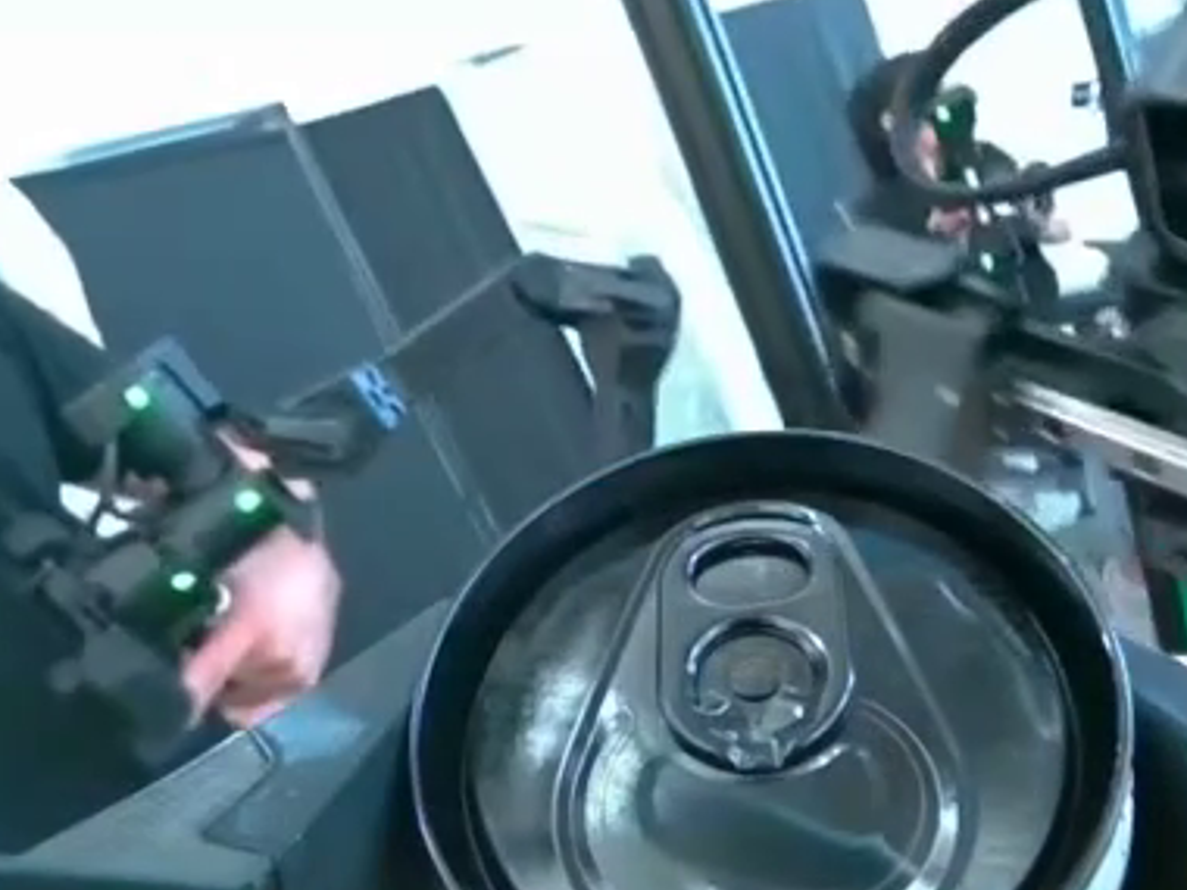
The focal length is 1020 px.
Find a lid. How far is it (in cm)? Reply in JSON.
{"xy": [763, 785], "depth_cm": 7.4}
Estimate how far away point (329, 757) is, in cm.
7.1
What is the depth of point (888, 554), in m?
0.087
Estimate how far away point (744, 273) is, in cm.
52.6
